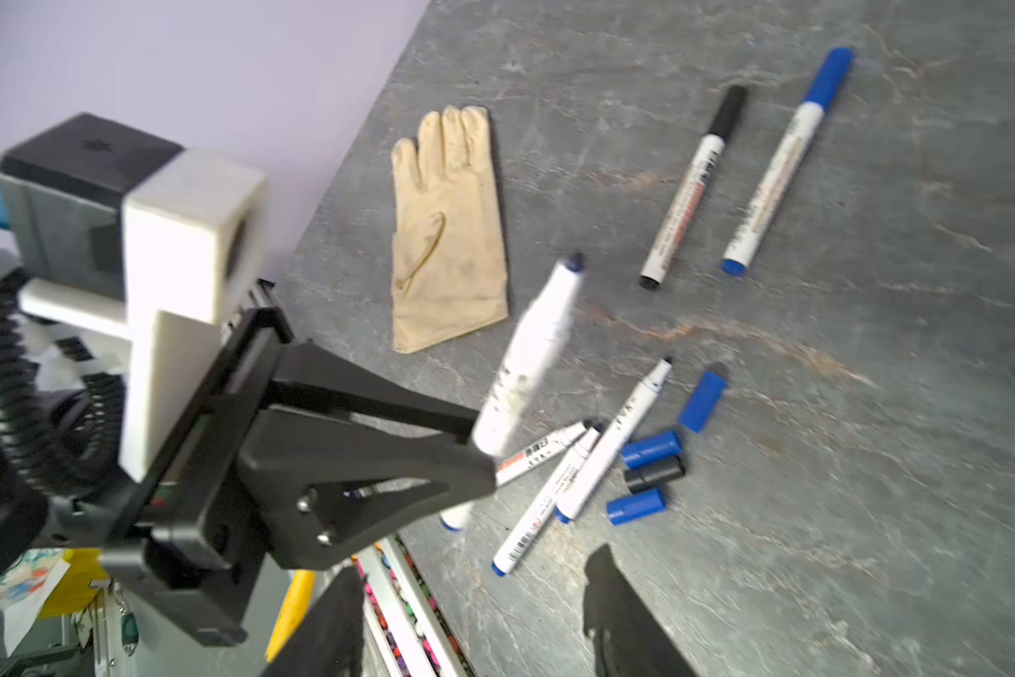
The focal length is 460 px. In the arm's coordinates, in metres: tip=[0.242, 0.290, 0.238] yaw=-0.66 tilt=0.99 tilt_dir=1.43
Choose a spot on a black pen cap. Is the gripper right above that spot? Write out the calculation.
Black pen cap: pixel (734, 99)
Going straight down, the gripper lands at: (713, 535)
Offset right in the picture ≈ 0.055 m
Offset up in the picture ≈ 0.253 m
Picture right, in the arm's axes = (cos(yaw), sin(yaw)) = (cos(-0.66), sin(-0.66)) = (0.790, -0.613)
Picture up, in the arm's axes = (-sin(yaw), cos(yaw)) = (0.613, 0.790)
Move = offset right * picture right + offset up * picture up = 0.055 * (0.790, -0.613) + 0.253 * (0.613, 0.790) = (0.199, 0.166) m
Goal = tip + move = (0.242, 0.290) + (0.199, 0.166) = (0.441, 0.456) m
Length of the move = sqrt(0.199^2 + 0.166^2) = 0.259 m
Lined up (within 0.02 m)? 0.259 >= 0.02, so no
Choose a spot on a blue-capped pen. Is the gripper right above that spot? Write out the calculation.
Blue-capped pen: pixel (835, 68)
Going straight down, the gripper lands at: (713, 535)
Offset right in the picture ≈ 0.108 m
Offset up in the picture ≈ 0.244 m
Picture right, in the arm's axes = (cos(yaw), sin(yaw)) = (cos(-0.66), sin(-0.66)) = (0.790, -0.613)
Picture up, in the arm's axes = (-sin(yaw), cos(yaw)) = (0.613, 0.790)
Move = offset right * picture right + offset up * picture up = 0.108 * (0.790, -0.613) + 0.244 * (0.613, 0.790) = (0.235, 0.127) m
Goal = tip + move = (0.242, 0.290) + (0.235, 0.127) = (0.477, 0.417) m
Length of the move = sqrt(0.235^2 + 0.127^2) = 0.267 m
Lined up (within 0.02 m)? 0.267 >= 0.02, so no
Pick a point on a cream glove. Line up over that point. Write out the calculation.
Cream glove: pixel (449, 251)
Going straight down, the gripper lands at: (713, 535)
Offset right in the picture ≈ -0.196 m
Offset up in the picture ≈ 0.231 m
Picture right, in the arm's axes = (cos(yaw), sin(yaw)) = (cos(-0.66), sin(-0.66)) = (0.790, -0.613)
Picture up, in the arm's axes = (-sin(yaw), cos(yaw)) = (0.613, 0.790)
Move = offset right * picture right + offset up * picture up = -0.196 * (0.790, -0.613) + 0.231 * (0.613, 0.790) = (-0.013, 0.303) m
Goal = tip + move = (0.242, 0.290) + (-0.013, 0.303) = (0.229, 0.593) m
Length of the move = sqrt((-0.013)^2 + 0.303^2) = 0.303 m
Lined up before moving (within 0.02 m)? 0.303 >= 0.02, so no
